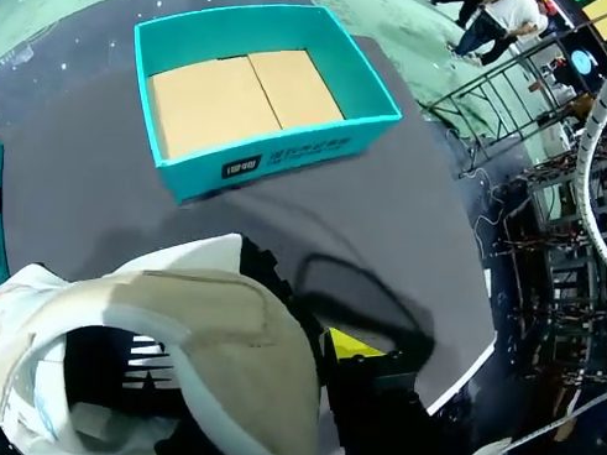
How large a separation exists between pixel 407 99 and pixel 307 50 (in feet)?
0.956

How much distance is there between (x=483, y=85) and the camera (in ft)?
7.621

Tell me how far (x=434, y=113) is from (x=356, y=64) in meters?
1.815

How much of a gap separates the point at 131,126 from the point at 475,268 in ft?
2.756

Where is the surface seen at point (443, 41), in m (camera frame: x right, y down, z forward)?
(1.736, -2.358, 2.322)

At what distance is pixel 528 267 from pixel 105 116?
10.300 feet

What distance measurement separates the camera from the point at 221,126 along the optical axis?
1.380ft

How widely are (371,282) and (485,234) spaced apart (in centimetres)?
187.8

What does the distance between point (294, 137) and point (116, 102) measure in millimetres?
374

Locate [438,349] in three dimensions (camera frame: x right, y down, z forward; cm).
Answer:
(30.8, 27.6, 49.4)

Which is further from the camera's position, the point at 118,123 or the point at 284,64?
the point at 284,64

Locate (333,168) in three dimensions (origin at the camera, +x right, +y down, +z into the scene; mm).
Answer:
(55, -110, 481)

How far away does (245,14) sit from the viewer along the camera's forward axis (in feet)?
1.155

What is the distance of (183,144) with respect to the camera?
1.289 feet

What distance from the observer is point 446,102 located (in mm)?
1878

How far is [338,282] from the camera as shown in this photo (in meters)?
0.443

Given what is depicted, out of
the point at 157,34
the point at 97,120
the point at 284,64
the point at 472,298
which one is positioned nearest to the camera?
the point at 157,34

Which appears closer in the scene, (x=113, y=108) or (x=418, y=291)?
(x=113, y=108)

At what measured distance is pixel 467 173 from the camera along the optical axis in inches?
68.93

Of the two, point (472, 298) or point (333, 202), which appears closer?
point (333, 202)

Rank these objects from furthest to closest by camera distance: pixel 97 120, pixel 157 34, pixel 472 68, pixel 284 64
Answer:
pixel 472 68 → pixel 284 64 → pixel 97 120 → pixel 157 34

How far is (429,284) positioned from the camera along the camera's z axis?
511mm

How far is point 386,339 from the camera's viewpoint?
0.453 meters
